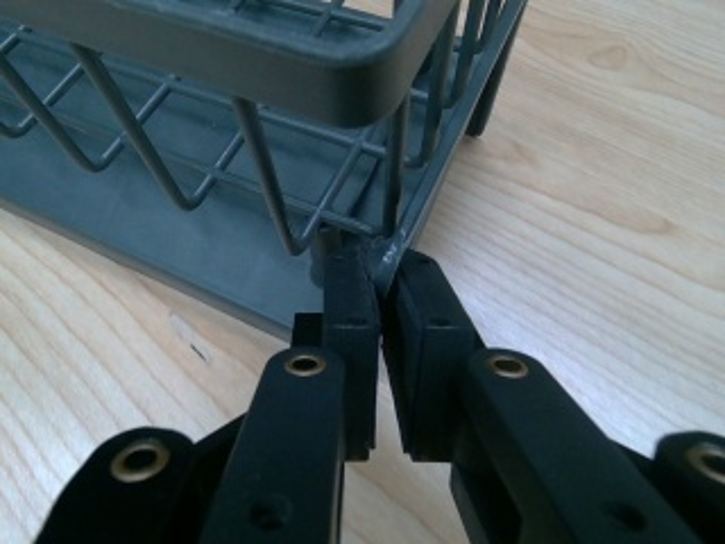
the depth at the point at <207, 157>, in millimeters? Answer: It's roughly 137 mm from the lens.
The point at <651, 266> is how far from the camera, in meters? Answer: About 0.149 m.
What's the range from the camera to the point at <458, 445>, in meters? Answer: Close to 0.075 m.
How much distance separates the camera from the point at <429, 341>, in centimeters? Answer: Approximately 7.3 cm.
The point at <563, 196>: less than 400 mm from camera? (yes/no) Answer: yes
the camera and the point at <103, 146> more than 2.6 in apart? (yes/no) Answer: yes
